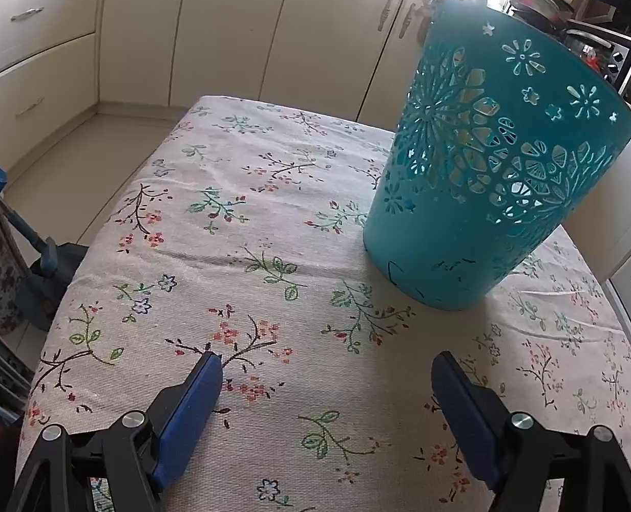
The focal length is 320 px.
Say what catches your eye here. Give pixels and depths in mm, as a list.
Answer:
- tabletop (235, 257): 169 mm

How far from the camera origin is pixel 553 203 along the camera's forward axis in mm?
116

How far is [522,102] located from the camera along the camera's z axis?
9.4cm

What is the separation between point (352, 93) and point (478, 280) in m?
1.06

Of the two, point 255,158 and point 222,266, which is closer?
point 222,266

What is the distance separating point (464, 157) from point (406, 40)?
1.05 metres

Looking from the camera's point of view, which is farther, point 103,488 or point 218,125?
point 218,125

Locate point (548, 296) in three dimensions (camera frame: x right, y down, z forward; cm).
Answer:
(21.5, 3.5, 23.2)

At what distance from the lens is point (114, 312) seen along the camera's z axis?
0.404ft

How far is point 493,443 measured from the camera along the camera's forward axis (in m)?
0.06

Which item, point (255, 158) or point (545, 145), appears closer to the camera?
point (545, 145)

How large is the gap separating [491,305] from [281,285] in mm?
152

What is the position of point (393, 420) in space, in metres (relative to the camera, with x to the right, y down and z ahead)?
(0.035, 0.075, 0.126)

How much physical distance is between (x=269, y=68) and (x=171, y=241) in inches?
41.87

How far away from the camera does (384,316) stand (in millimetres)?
169

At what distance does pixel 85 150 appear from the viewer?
0.89 metres

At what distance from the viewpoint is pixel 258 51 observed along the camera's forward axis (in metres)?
0.94

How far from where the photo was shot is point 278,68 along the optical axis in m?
0.98
